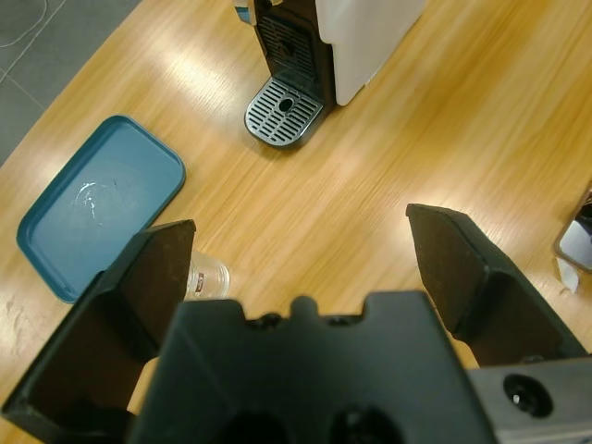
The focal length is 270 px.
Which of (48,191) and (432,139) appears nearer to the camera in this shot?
(432,139)

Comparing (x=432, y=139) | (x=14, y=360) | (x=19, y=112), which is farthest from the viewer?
(x=19, y=112)

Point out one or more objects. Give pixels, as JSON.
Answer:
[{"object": "glass", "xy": [205, 276]}]

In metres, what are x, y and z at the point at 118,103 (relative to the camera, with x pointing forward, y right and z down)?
(0.411, -0.276, -0.206)

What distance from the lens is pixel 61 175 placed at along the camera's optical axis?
386mm

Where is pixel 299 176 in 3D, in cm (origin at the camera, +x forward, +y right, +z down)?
(33.8, -0.4, -7.8)

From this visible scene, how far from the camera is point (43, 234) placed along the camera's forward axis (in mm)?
381

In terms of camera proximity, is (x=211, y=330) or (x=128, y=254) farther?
(x=128, y=254)

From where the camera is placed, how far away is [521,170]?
0.296 meters

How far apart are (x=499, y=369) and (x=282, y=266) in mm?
276

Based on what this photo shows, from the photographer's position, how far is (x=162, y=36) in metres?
0.425

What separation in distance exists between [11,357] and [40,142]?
0.319m

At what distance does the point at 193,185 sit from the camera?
360mm

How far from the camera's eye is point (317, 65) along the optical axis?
26.9cm

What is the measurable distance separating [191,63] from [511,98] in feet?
1.395

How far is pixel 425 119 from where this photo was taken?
1.069ft

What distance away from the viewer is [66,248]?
370 millimetres

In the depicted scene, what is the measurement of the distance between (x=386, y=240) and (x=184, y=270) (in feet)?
0.791
